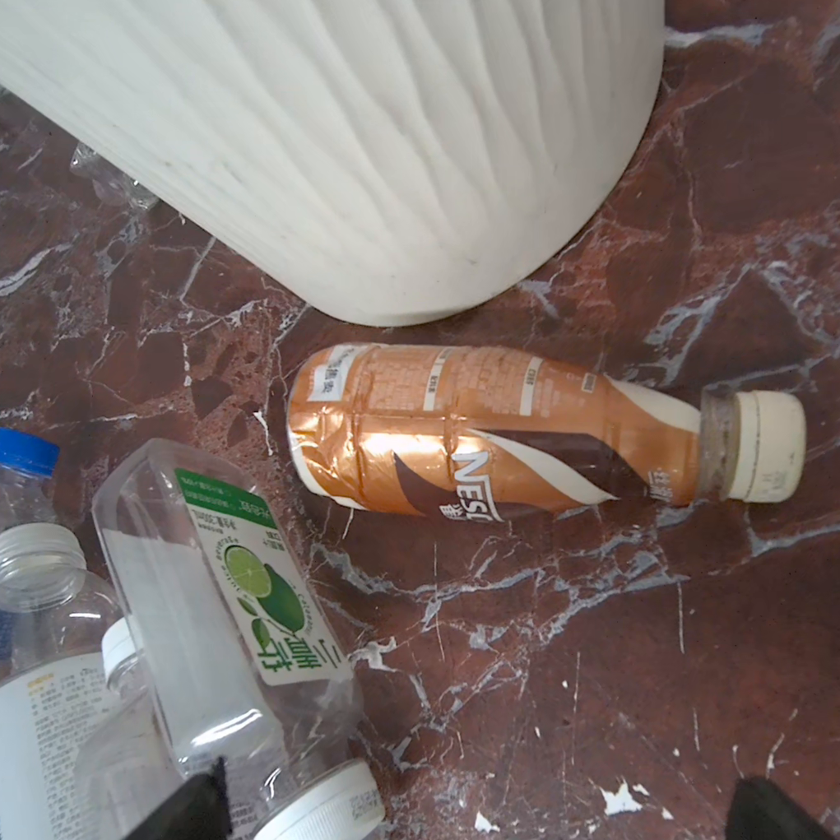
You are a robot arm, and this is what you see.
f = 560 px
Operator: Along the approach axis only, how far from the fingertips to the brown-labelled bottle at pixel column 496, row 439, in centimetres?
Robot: 9.6 cm
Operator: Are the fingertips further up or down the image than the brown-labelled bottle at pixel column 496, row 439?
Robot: down
